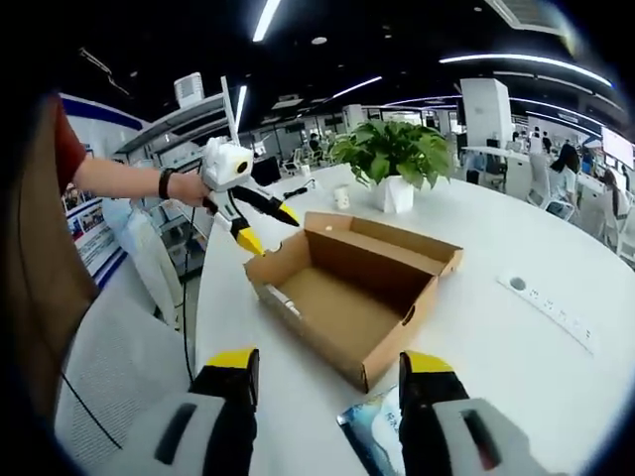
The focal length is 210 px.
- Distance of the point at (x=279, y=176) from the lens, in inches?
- Roughly 102.9in.
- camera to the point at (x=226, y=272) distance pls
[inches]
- Maybe 20.8in.
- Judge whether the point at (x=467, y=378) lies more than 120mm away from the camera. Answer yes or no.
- Yes
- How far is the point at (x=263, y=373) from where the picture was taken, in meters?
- I'd estimate 0.262m.
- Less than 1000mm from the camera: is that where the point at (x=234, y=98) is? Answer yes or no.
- No
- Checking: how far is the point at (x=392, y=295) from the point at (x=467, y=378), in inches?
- It's about 7.1in.
